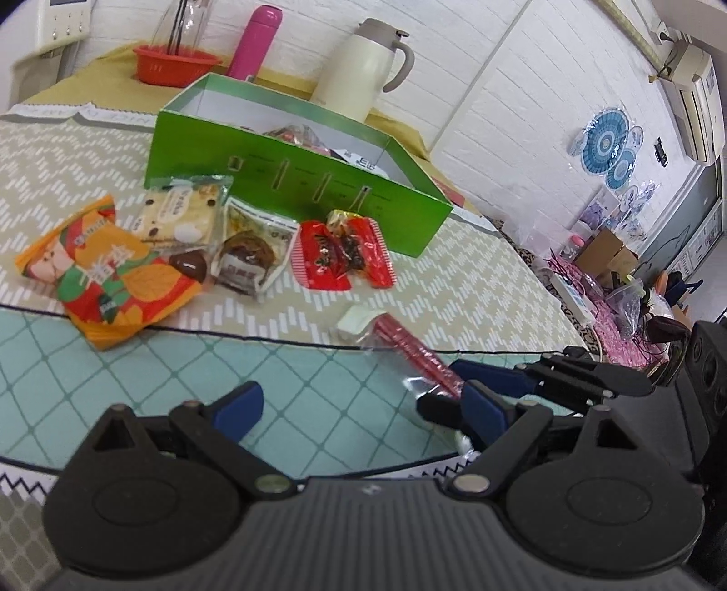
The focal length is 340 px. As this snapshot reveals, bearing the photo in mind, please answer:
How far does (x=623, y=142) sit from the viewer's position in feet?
3.356

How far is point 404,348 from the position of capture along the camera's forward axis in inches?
8.31

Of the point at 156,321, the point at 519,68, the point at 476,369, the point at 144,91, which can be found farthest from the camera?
the point at 519,68

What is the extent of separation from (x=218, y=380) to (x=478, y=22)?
938mm

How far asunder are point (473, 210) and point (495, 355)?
443 mm

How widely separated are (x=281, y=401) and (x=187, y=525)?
122 millimetres

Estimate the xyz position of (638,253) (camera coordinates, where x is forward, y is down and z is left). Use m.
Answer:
(1.725, -0.317, -1.749)

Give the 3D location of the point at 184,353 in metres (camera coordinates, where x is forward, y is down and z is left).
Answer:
(0.151, 0.026, 0.096)

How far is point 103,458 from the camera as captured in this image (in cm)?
5.3

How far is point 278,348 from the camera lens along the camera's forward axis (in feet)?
0.610

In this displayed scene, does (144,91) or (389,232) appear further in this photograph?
(144,91)

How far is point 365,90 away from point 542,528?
0.720 metres

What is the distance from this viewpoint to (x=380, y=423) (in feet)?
0.601

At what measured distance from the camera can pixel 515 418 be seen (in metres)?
0.096

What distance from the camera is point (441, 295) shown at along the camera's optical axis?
0.323 m

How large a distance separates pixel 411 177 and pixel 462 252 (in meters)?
0.121

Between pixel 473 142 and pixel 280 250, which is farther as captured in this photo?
pixel 473 142

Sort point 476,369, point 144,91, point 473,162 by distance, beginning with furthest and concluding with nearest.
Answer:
point 473,162 > point 144,91 > point 476,369

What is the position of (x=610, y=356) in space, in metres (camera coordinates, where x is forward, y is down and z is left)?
(0.784, 0.156, -0.670)

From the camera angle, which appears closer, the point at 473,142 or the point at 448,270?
the point at 448,270

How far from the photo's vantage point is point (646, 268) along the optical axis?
75.96 inches

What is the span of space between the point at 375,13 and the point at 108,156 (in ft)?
2.147

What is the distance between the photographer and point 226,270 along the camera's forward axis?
18.1cm
